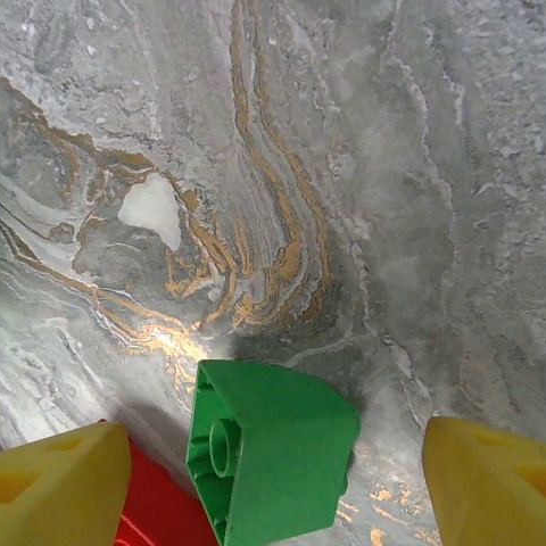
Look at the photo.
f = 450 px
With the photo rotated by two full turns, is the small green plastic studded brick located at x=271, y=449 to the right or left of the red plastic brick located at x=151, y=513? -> right
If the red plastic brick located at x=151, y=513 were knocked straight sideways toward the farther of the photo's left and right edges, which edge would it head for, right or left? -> right
